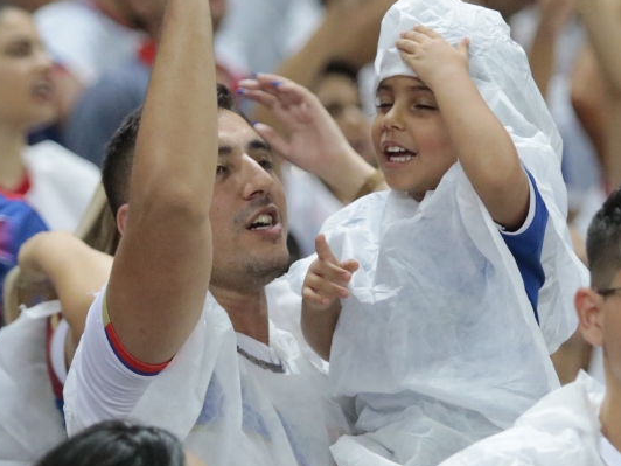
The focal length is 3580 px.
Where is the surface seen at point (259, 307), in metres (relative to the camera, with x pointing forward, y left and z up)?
(8.00, 0.11, -0.17)

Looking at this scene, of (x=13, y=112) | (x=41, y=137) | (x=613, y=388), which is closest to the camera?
(x=613, y=388)

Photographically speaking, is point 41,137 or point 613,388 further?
point 41,137

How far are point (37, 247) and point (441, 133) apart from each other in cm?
140

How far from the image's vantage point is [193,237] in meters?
6.77

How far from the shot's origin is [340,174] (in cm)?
909

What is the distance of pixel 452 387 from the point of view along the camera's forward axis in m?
7.35

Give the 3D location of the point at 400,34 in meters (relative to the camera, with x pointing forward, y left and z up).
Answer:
(7.84, -0.20, 0.44)

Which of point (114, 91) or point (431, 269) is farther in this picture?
point (114, 91)

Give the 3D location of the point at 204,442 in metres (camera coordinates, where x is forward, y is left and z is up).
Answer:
(7.26, 0.21, -0.42)

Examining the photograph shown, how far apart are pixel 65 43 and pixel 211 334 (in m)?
6.89

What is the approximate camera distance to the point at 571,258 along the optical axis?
7.74 meters

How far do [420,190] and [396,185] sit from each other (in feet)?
0.18

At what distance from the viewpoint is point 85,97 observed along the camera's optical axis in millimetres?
12599

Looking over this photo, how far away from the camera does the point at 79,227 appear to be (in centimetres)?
921

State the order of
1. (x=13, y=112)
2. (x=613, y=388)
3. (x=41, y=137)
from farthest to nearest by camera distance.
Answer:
(x=41, y=137), (x=13, y=112), (x=613, y=388)

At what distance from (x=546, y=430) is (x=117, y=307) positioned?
964 mm

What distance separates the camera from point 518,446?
6.32m

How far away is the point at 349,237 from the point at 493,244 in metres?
0.59

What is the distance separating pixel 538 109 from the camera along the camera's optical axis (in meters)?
7.96

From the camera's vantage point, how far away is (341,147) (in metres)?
9.12

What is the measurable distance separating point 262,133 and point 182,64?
1.66 meters
